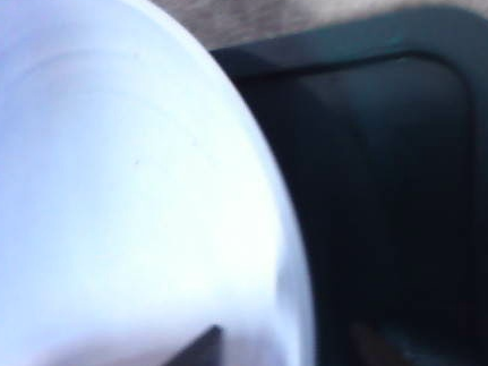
gripper move toward the black tray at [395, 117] ... right by 2.8cm, then up by 4.8cm, then forward by 2.9cm
